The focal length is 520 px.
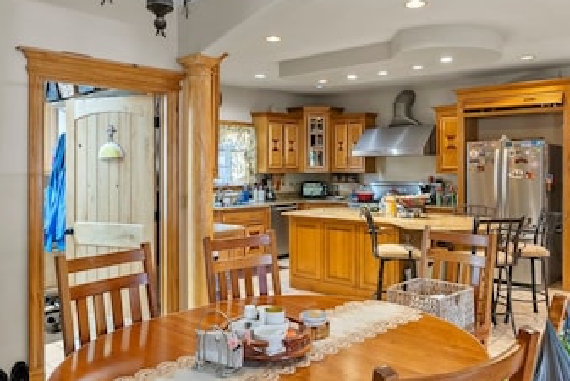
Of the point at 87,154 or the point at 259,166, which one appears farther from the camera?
the point at 259,166

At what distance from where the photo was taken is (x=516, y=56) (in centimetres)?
564

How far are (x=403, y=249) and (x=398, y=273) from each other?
1.95 feet

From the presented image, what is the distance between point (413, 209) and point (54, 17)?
13.9ft

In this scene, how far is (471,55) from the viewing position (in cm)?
482

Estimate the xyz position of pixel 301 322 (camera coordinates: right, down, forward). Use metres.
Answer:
(0.06, 0.48, 1.91)

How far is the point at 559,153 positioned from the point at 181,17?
4.52 metres

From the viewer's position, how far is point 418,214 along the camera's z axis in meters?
5.38

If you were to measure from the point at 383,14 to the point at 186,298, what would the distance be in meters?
2.63

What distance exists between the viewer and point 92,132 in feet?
14.6

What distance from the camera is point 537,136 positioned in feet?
20.4

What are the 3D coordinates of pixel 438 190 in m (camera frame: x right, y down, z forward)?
(2.17, 0.00, 7.41)

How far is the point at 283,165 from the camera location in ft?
25.8

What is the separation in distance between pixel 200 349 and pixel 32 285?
1.91 metres

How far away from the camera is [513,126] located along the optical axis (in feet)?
21.0

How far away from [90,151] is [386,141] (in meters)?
4.33

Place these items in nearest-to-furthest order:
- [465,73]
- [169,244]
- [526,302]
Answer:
1. [169,244]
2. [526,302]
3. [465,73]

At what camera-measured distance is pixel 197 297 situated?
12.1ft

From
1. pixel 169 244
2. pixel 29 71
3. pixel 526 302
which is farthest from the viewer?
pixel 526 302

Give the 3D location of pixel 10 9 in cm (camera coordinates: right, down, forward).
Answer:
(-156, -103, 296)

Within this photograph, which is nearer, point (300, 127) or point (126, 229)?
point (126, 229)

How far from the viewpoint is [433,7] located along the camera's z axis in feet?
12.8

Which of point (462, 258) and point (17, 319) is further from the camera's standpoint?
point (17, 319)
